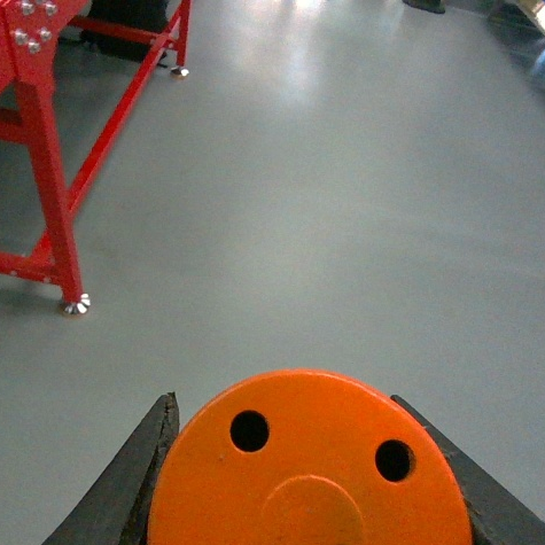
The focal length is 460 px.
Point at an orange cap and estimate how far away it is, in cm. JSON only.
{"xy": [311, 475], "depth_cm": 6.6}
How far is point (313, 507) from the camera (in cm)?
6.5
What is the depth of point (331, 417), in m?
0.068
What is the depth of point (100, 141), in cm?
149.3
